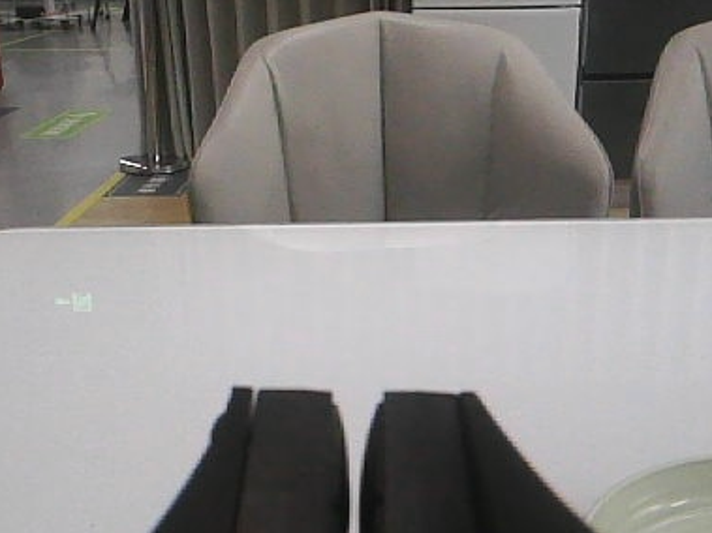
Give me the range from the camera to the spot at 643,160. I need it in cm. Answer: Approx. 108.0 cm.
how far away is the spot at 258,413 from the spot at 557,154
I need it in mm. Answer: Approx. 1010 mm.
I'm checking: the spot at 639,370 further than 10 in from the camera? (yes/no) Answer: Yes.
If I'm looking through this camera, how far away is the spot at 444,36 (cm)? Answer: Approx. 115.2 cm.
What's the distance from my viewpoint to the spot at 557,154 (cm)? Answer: Approx. 107.3 cm.
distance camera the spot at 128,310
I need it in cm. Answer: Approx. 69.1 cm.
